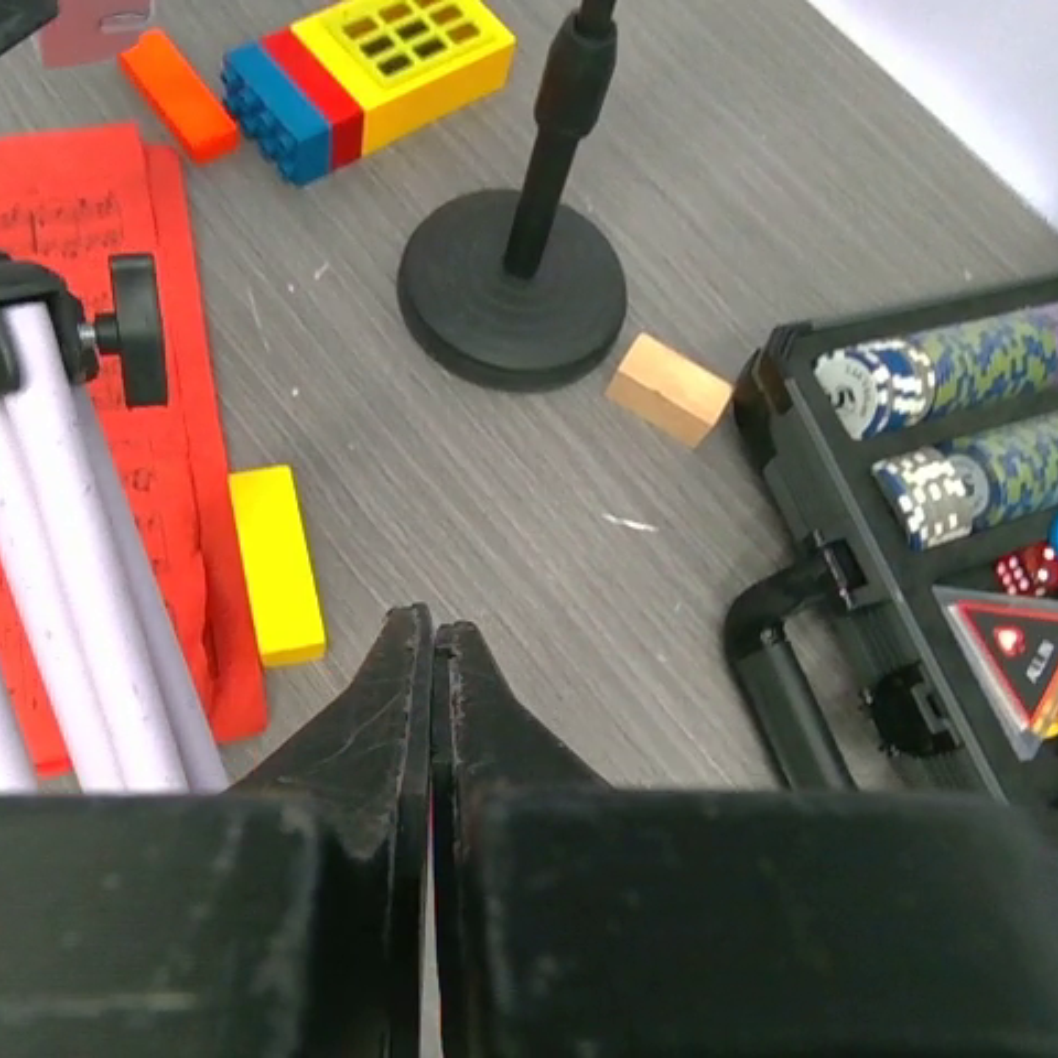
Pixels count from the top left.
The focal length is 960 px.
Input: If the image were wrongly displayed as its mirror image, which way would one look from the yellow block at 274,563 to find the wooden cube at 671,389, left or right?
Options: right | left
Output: left
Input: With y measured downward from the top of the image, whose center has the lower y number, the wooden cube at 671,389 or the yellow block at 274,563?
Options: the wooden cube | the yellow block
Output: the wooden cube
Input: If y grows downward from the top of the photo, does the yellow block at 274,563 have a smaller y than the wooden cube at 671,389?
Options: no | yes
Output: no
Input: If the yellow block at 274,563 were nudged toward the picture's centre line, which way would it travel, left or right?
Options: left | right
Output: right
